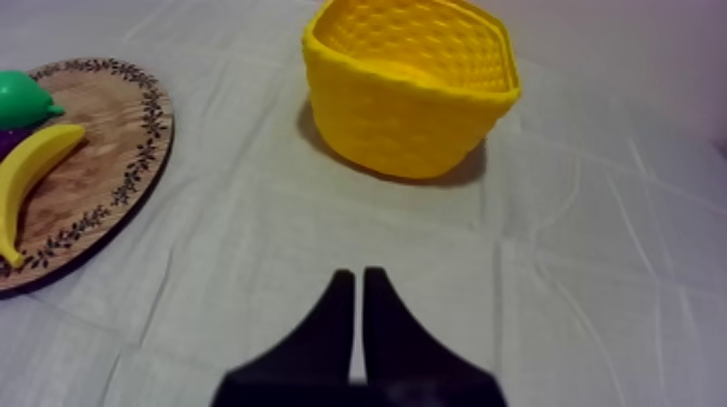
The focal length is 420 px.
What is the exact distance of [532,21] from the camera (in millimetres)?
576

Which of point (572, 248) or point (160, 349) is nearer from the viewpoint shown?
point (160, 349)

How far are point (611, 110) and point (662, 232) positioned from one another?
0.25m

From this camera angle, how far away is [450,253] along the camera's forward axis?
0.33 meters

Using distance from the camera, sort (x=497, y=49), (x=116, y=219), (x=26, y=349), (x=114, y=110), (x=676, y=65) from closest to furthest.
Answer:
(x=26, y=349), (x=116, y=219), (x=114, y=110), (x=497, y=49), (x=676, y=65)

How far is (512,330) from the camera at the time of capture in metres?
0.30

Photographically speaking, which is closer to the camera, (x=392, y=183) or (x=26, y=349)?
(x=26, y=349)

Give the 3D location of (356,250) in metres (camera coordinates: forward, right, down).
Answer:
(0.317, -0.014, 0.035)

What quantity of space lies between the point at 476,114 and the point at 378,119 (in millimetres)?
74

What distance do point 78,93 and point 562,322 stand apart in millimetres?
527

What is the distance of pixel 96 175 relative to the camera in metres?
0.30

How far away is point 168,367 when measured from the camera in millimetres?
226

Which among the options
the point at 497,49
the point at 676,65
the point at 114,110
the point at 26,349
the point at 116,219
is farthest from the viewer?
the point at 676,65

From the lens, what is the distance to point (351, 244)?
0.32 metres

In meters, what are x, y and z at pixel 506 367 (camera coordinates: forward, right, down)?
(0.277, 0.095, 0.117)

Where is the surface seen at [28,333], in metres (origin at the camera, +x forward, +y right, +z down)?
(0.207, -0.240, 0.089)

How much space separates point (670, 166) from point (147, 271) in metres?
0.67

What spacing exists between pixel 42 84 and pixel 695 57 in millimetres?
982

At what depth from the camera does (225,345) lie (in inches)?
9.69

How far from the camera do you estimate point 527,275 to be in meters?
0.34

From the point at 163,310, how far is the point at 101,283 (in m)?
0.06

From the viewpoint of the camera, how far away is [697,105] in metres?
0.62

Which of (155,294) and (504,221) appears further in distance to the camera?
(504,221)
